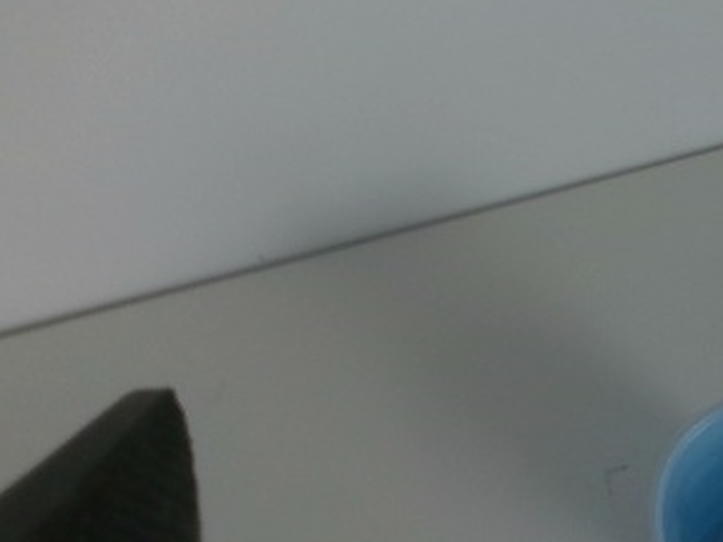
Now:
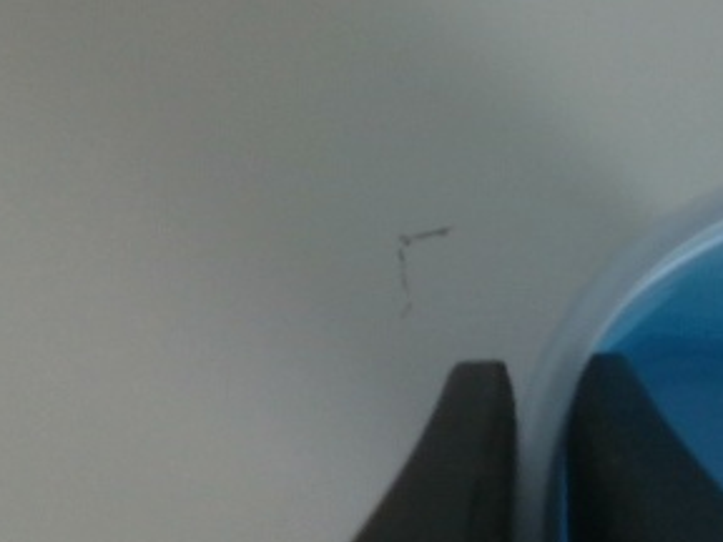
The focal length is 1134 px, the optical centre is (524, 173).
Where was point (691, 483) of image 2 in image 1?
on the gripper
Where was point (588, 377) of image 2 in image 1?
on the gripper
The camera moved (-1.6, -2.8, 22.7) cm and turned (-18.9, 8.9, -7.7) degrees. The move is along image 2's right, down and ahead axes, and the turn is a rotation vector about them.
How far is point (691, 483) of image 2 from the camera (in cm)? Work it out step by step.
In image 1: it moves with the camera, so can't triangulate
Depth ≈ 9.1 cm
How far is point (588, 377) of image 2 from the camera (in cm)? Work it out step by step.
In image 1: it moves with the camera, so can't triangulate
Depth ≈ 11.3 cm
